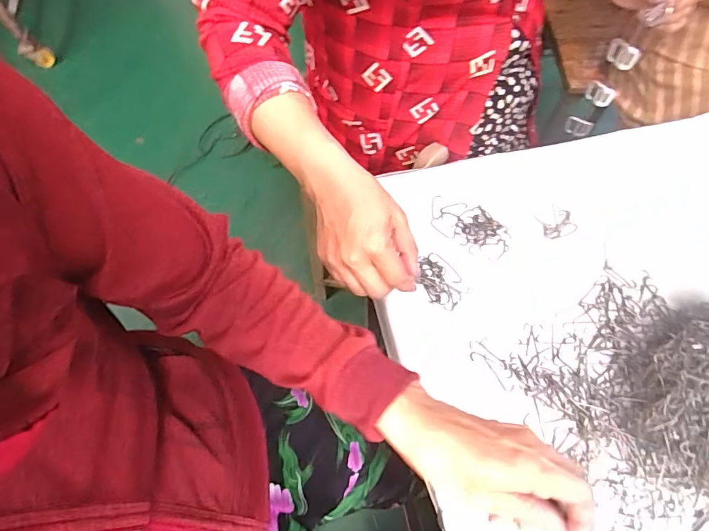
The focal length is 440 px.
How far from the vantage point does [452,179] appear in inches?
21.29

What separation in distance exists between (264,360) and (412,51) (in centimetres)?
40.8

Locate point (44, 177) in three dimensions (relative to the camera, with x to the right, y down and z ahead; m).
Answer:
(-0.142, -0.040, 0.207)

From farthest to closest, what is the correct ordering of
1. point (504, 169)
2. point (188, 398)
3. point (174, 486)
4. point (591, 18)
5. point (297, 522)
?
1. point (591, 18)
2. point (504, 169)
3. point (297, 522)
4. point (188, 398)
5. point (174, 486)

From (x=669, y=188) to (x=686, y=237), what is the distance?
71 mm

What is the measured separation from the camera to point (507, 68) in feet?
1.881

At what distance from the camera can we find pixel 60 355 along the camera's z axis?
20.3cm

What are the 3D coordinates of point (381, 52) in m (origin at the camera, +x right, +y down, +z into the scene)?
(0.034, -0.260, 0.541)

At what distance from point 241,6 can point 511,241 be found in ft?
1.190

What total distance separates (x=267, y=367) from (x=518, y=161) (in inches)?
15.99

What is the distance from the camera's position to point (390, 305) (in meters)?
0.471

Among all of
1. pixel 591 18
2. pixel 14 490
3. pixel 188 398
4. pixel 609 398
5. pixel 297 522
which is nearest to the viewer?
pixel 14 490

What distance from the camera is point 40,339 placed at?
195 mm

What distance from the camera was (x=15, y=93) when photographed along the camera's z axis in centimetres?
19.7

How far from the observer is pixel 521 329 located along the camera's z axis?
0.447m

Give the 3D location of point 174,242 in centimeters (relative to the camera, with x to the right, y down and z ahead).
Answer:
(-11.9, -1.5, 29.4)

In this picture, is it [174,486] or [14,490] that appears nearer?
[14,490]

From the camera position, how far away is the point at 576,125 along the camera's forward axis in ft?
1.931

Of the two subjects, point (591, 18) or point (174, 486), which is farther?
point (591, 18)

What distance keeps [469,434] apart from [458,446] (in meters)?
0.010

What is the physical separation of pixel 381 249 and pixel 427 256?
6.36 inches

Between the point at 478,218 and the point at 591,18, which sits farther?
the point at 591,18

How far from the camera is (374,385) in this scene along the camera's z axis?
0.290m
